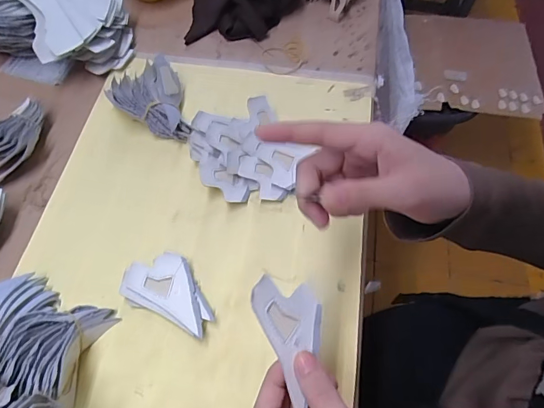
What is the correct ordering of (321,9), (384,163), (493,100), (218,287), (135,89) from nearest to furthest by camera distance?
(384,163) < (218,287) < (135,89) < (321,9) < (493,100)

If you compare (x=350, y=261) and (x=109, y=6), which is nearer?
(x=350, y=261)

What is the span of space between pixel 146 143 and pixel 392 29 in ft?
1.718

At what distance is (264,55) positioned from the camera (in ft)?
1.653

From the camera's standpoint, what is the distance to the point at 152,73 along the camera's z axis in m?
0.423

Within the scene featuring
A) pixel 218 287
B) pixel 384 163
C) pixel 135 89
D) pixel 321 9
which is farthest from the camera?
pixel 321 9

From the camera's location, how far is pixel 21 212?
1.313ft

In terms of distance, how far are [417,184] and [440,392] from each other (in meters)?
0.279

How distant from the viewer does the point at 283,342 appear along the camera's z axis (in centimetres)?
26.4

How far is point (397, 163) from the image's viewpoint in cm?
27.0

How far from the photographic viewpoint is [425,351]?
48.7 cm

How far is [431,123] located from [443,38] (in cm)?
25.3

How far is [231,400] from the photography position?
0.336 meters

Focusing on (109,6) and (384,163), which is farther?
(109,6)

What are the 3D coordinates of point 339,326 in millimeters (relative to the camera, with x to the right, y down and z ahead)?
(56, 103, 365)

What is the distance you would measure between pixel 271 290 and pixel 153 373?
5.85 inches

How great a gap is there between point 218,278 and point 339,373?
12.7 cm

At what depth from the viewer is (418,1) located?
1532 mm

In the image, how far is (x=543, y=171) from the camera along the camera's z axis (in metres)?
1.330

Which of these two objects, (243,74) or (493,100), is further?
(493,100)

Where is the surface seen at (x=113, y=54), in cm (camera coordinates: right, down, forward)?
(-19.8, -18.5, 48.9)

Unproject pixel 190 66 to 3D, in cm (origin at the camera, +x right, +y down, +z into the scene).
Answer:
(-10.3, -17.1, 50.0)

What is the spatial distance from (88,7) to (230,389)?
0.431 m
